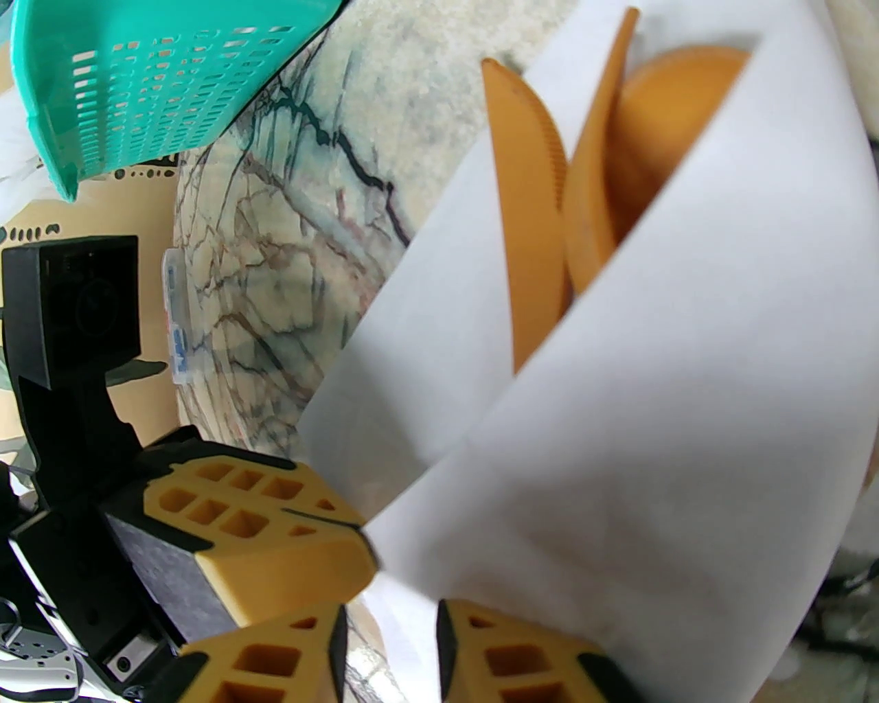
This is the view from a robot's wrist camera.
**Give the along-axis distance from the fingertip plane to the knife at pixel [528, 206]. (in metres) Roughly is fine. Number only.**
0.02

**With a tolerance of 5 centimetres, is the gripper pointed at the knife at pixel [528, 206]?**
no

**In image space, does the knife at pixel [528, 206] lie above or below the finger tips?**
above

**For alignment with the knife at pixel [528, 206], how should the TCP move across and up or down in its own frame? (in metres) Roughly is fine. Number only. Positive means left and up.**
[-0.02, 0.07]

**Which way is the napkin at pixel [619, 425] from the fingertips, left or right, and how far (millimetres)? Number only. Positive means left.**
-27

